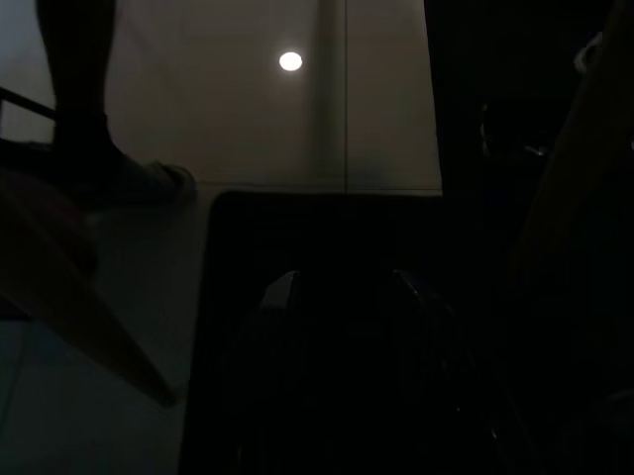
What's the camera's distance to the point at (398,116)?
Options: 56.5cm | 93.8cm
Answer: 93.8cm
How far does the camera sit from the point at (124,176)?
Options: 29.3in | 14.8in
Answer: 29.3in
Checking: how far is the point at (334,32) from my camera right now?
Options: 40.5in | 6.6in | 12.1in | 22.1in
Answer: 40.5in
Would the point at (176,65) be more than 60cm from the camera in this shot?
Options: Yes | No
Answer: Yes
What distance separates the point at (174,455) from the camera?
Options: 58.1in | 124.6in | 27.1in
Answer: 27.1in
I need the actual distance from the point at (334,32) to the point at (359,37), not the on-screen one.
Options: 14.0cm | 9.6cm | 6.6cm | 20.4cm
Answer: 6.6cm
